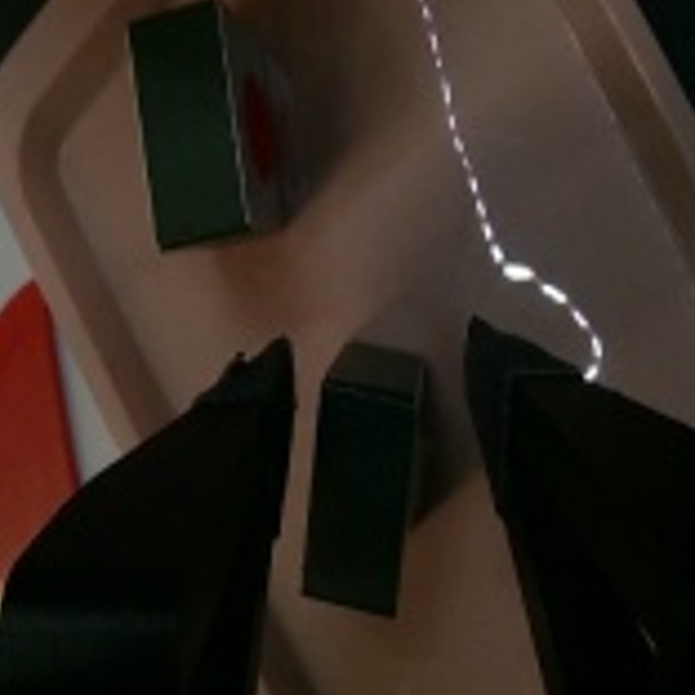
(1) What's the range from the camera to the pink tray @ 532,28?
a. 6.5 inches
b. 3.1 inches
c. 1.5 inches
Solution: a
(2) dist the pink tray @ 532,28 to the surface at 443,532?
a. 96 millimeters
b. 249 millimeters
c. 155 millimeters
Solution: a
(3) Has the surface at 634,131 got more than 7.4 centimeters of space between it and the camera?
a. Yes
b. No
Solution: a
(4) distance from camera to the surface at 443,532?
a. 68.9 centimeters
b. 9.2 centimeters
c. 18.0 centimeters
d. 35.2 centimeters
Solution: c
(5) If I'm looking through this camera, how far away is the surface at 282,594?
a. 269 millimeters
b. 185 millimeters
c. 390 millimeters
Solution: b
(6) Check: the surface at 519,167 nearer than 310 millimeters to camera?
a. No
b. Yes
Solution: b
